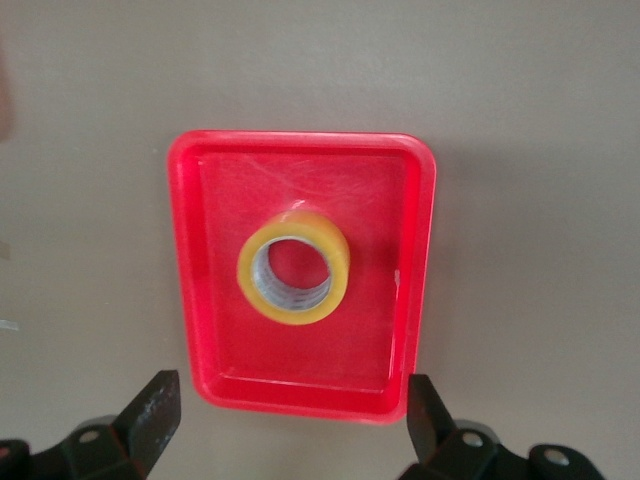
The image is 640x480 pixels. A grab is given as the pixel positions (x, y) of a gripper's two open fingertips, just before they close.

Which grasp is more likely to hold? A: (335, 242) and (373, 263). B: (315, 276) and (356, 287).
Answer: B

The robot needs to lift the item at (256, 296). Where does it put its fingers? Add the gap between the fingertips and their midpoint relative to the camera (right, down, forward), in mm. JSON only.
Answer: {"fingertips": [[241, 236], [276, 254]], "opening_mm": 42, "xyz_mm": [-68, 4, 415]}

